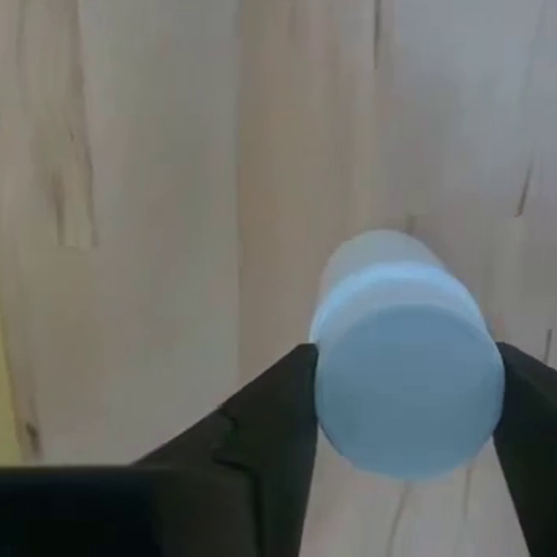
Question: State the distance between the gripper fingertips and the pill bottle near (409, 375). Tell me briefly.
Answer: Close to 1.6 centimeters.

